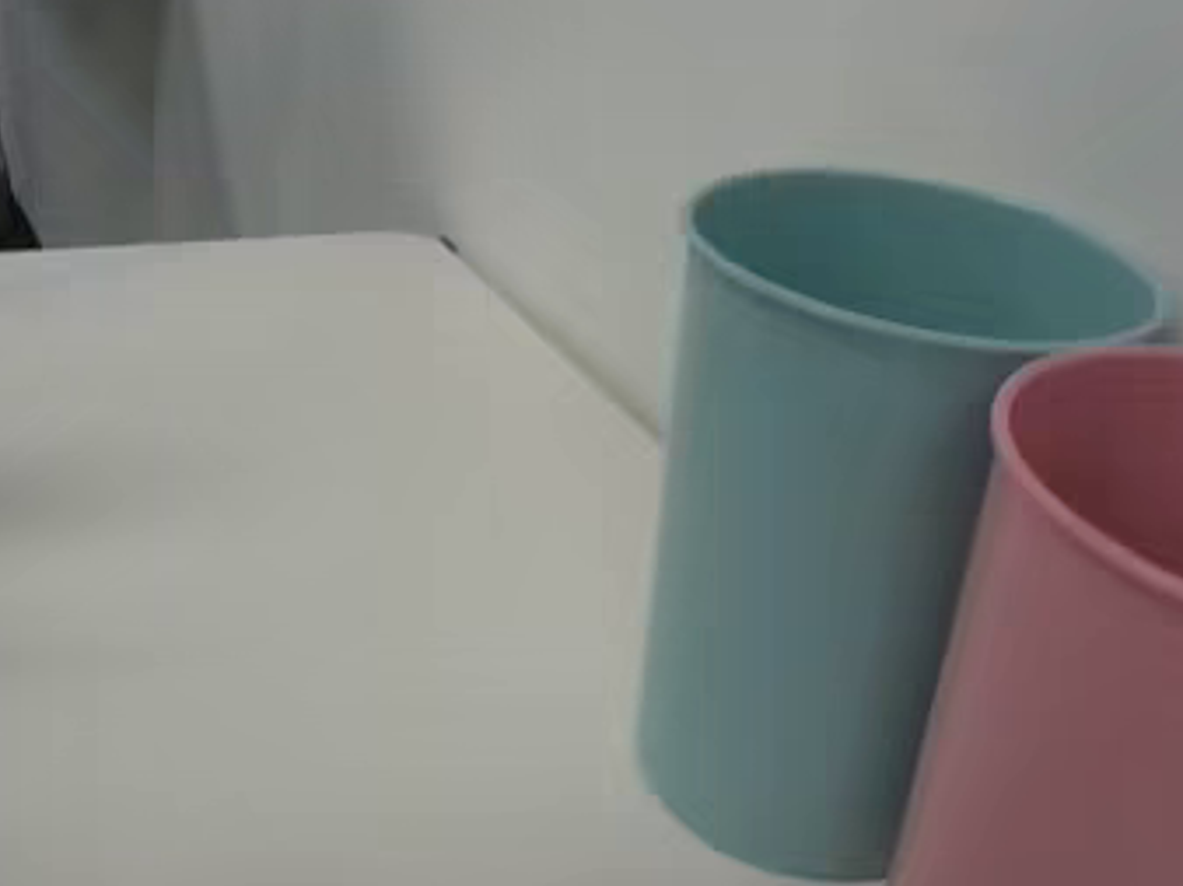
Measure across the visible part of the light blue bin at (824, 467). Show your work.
True size ≈ 25.9 cm
Edges: (659, 795), (963, 195)
Apparent size = √((963 − 659)² + (795 − 195)²) = 673 px
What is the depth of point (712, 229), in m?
0.481
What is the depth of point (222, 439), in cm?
72.9
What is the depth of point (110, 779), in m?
0.510
